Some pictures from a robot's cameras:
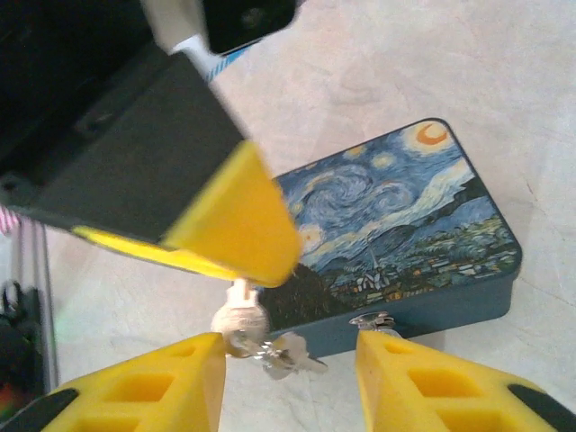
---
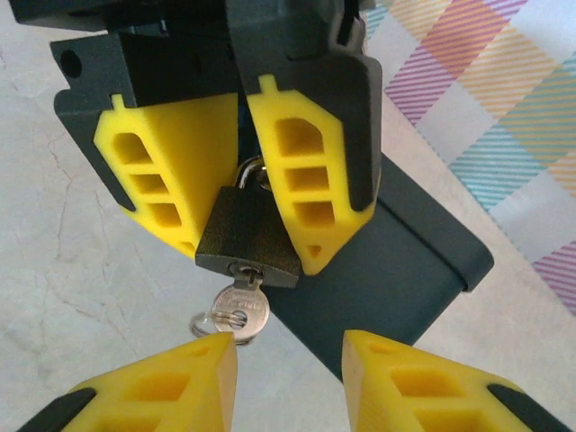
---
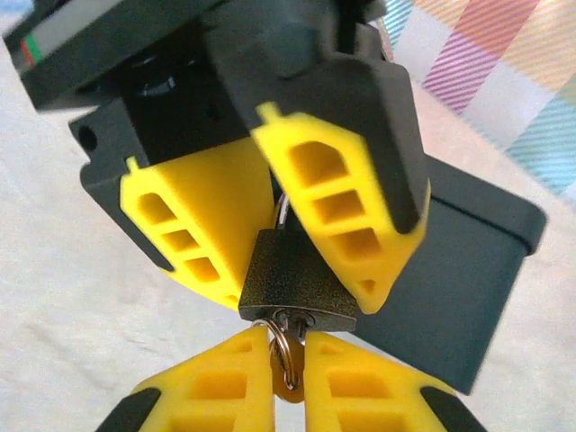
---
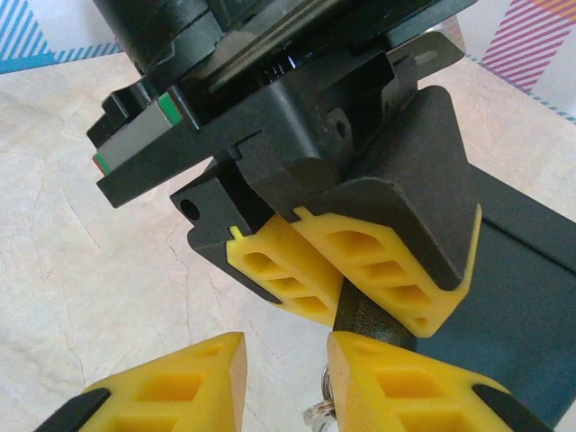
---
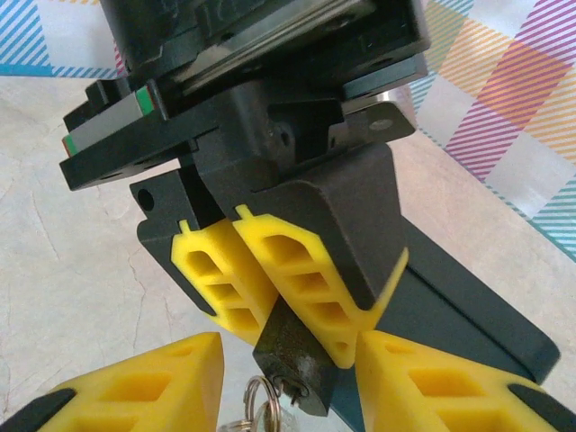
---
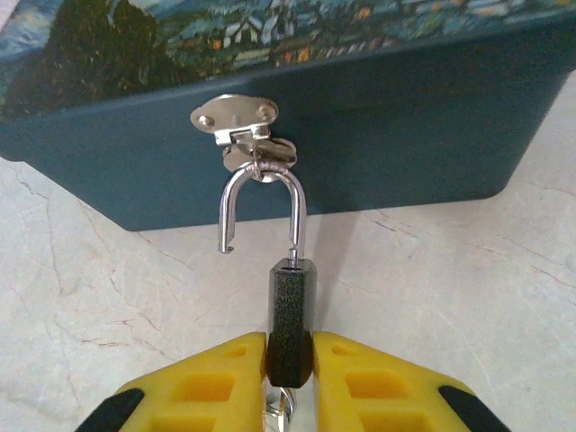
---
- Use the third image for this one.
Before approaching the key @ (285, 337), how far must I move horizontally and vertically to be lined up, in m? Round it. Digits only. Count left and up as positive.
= (0.00, 0.01)
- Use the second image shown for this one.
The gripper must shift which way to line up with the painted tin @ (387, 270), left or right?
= right
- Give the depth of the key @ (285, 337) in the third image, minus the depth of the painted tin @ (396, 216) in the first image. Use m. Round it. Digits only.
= -0.14
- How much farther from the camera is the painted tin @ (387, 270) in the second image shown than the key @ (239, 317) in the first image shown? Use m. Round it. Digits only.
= 0.03
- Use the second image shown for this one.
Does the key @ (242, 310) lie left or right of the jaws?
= left
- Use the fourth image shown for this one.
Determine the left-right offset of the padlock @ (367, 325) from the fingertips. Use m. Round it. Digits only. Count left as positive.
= -0.02
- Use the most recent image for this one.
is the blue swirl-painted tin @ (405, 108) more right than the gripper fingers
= Yes.
